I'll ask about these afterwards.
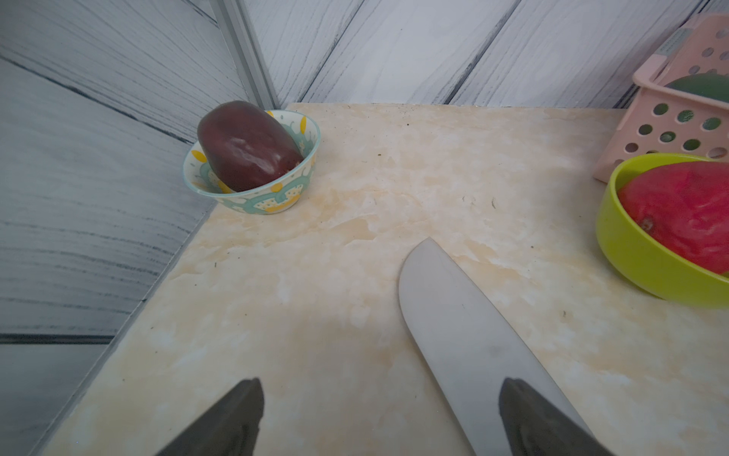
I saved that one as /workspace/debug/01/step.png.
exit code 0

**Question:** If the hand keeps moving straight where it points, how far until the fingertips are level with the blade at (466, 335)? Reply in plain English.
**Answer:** 6.4 centimetres.

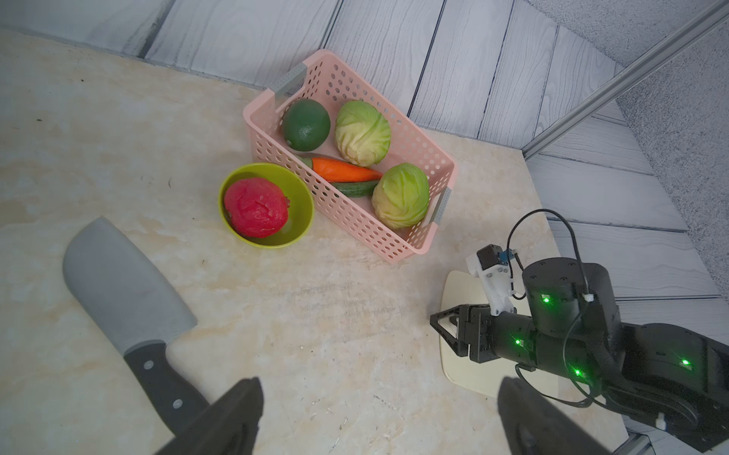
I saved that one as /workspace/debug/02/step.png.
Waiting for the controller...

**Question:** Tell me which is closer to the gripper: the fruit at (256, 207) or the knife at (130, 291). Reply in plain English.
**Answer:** The answer is the fruit.

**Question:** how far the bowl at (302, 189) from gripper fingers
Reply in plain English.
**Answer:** 29.4 centimetres away.

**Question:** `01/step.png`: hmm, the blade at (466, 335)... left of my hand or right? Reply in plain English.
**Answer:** My answer: right.

